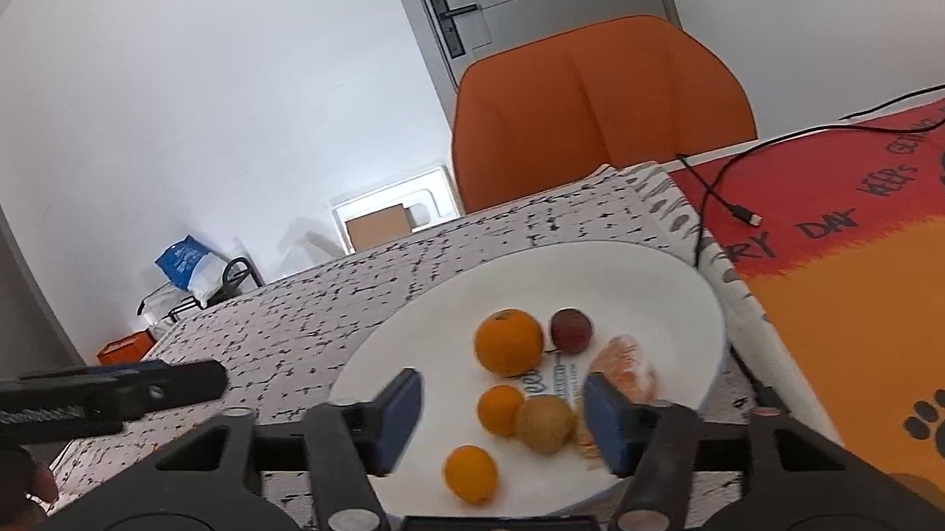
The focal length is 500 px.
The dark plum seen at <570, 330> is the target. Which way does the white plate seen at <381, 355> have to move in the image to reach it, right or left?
Right
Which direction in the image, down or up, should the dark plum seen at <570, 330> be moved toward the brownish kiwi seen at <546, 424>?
Down
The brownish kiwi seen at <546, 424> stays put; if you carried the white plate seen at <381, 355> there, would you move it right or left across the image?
Right
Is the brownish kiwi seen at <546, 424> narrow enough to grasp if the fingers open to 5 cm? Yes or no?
Yes
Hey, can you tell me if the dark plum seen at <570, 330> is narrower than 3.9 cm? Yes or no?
Yes
